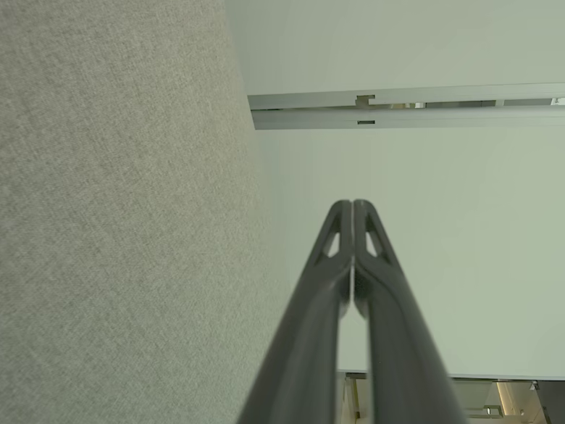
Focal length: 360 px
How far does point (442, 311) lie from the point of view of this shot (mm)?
~980 mm

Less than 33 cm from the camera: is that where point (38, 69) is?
yes

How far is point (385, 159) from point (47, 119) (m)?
~0.645 m

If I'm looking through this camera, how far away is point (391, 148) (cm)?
~70.3 cm

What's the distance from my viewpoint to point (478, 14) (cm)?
~51.8 cm

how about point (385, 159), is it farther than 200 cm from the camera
no

